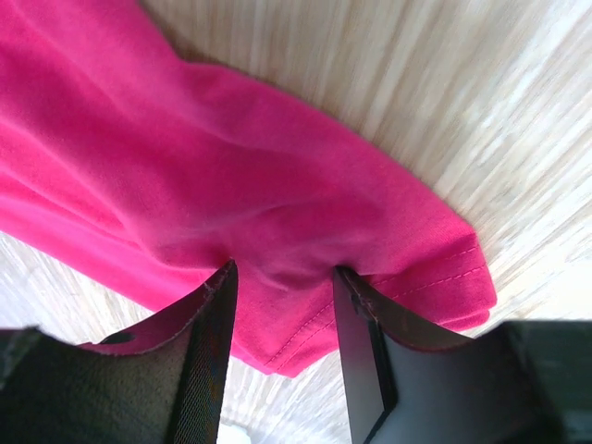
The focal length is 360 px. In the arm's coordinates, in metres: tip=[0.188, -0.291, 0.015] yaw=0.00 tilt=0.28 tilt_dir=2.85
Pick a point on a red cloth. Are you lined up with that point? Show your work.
Red cloth: at (153, 166)
Spot straight below the gripper: (288, 268)
Error right in the picture ~ -0.048 m
Error up in the picture ~ 0.043 m
Picture right, in the arm's axes = (cos(yaw), sin(yaw)) = (cos(0.00), sin(0.00)) = (1.000, 0.000)
Picture up, in the arm's axes = (-sin(yaw), cos(yaw)) = (0.000, 1.000)
Move = error right * picture right + error up * picture up = -0.048 * (1.000, 0.000) + 0.043 * (0.000, 1.000) = (-0.048, 0.043) m
Goal = tip + move = (0.188, -0.291) + (-0.048, 0.043) = (0.140, -0.248) m
Length of the move = sqrt((-0.048)**2 + 0.043**2) = 0.064 m
Lined up (within 0.02 m)? 0.064 >= 0.02, so no
